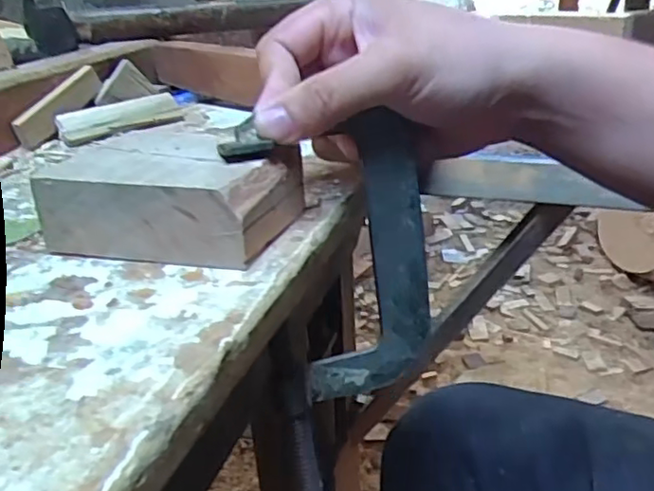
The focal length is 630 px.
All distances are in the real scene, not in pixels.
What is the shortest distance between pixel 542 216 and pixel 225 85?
316mm

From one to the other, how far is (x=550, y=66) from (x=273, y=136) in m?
0.125

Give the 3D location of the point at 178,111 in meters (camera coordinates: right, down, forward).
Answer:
(-0.111, -0.100, 0.469)

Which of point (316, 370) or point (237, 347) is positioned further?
point (316, 370)

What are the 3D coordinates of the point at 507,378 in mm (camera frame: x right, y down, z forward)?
(387, 286, 1345)

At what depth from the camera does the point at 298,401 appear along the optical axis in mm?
300

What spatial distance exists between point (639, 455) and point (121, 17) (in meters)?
0.517

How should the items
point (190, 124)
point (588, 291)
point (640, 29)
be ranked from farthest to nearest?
point (640, 29), point (588, 291), point (190, 124)

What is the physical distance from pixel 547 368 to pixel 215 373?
1.299 metres

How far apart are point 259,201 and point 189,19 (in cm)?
35.6

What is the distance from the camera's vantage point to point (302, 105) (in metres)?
0.255

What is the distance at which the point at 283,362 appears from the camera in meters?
0.301

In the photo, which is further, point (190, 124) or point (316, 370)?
point (190, 124)

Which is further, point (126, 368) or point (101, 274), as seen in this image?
point (101, 274)

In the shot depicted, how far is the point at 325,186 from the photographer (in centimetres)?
32.9

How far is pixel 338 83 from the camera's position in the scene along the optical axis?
0.250 metres

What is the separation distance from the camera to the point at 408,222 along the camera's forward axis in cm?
29.4

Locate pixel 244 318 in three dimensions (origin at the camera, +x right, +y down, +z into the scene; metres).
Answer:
(-0.029, 0.025, 0.216)

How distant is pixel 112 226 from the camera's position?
253 mm

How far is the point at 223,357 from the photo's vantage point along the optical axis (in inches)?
7.75

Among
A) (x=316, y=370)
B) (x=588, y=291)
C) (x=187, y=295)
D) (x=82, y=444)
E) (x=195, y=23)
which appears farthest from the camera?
(x=588, y=291)

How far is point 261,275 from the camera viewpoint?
9.56 inches

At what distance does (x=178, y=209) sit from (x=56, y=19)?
0.350 m
